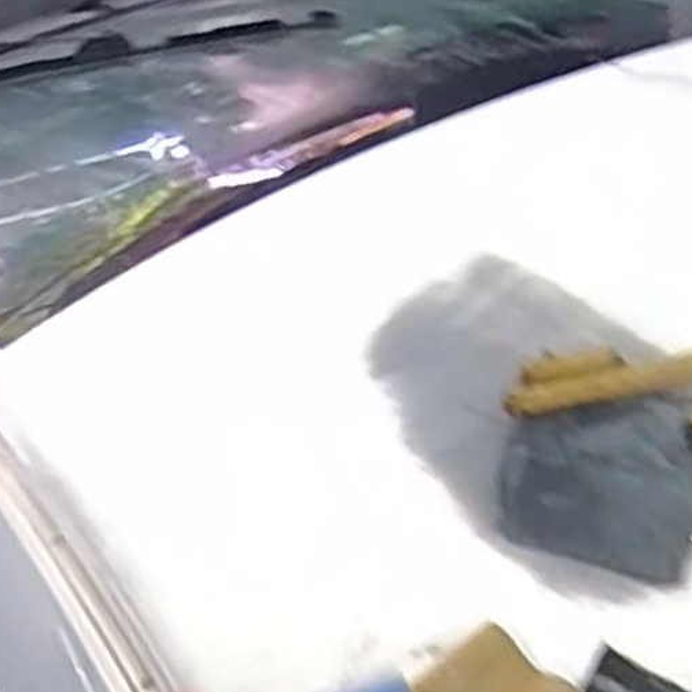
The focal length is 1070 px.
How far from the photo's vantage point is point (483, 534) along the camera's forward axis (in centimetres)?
59.9

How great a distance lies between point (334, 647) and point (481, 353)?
21.3 cm

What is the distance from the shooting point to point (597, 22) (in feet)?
3.393

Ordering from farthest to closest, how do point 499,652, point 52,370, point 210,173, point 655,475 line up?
point 210,173 > point 52,370 > point 655,475 > point 499,652

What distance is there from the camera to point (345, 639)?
22.20 inches

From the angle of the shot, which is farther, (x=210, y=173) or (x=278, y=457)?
(x=210, y=173)

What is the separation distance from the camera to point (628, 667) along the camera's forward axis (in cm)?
52.8

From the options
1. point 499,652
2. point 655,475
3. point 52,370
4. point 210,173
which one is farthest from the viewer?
point 210,173

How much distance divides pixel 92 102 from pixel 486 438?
2.642ft

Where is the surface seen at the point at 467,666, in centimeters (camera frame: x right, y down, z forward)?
(6.1, 16.0, 53.2)

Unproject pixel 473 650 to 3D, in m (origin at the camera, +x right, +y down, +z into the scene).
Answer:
(0.064, 0.154, 0.539)

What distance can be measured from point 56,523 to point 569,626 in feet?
1.000

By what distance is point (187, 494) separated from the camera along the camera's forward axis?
0.626 metres

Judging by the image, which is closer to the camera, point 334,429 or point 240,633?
point 240,633

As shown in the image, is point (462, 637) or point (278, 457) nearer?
point (462, 637)

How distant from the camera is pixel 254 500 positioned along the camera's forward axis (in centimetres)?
61.8

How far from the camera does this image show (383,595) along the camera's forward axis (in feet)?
1.895

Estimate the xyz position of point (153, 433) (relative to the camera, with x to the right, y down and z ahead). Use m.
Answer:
(-0.121, 0.055, 0.663)

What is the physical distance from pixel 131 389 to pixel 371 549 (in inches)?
7.93

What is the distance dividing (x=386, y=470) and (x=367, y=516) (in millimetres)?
33

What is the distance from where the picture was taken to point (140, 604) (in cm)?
58.4

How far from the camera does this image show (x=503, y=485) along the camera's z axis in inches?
24.24

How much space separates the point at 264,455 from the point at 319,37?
69.7cm
